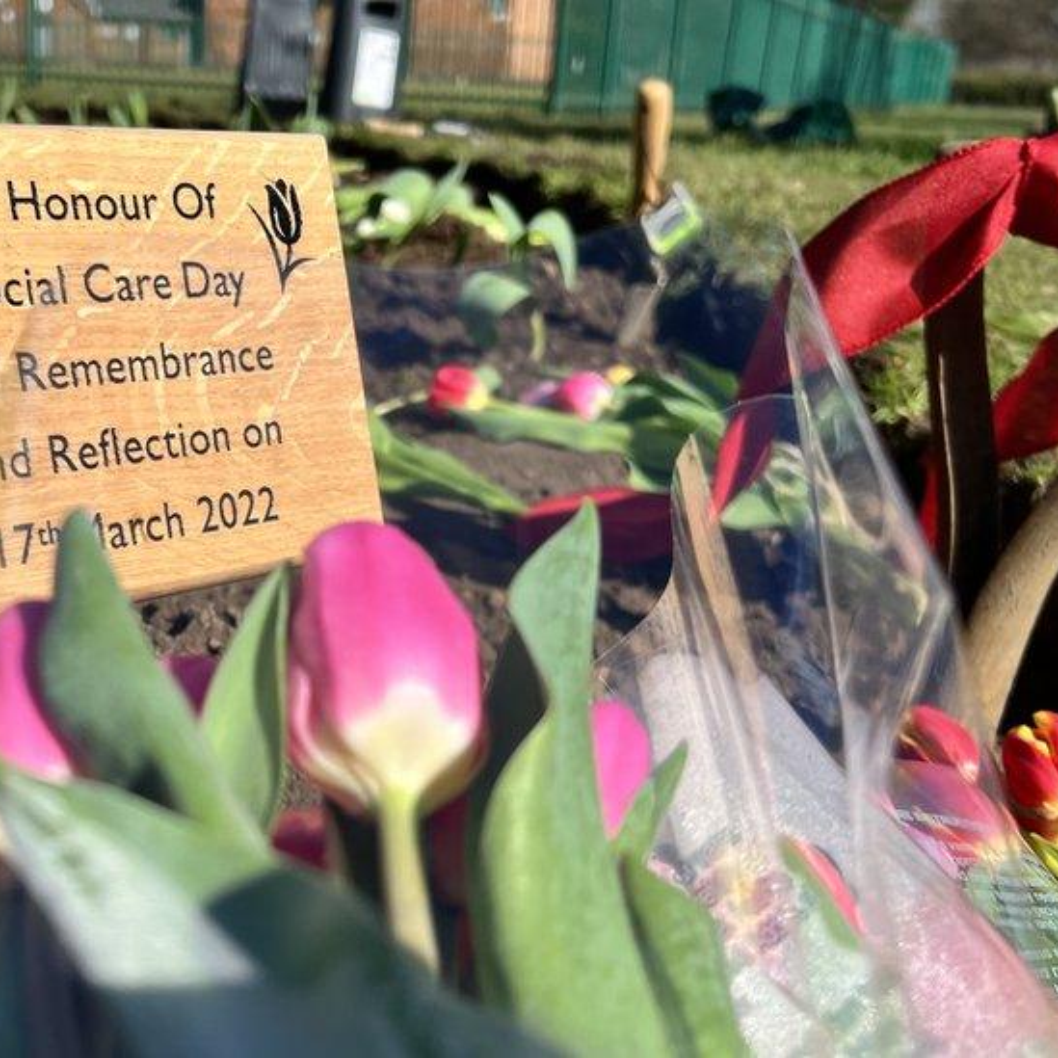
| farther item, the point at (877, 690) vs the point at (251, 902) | the point at (877, 690) |
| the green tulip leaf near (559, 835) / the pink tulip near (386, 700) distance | 42 mm |
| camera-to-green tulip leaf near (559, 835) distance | 465 mm |
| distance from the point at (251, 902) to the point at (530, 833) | 82 mm |
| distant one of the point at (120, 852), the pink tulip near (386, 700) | the pink tulip near (386, 700) |
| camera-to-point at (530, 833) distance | 462 mm |
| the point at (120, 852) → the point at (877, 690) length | 256 mm |
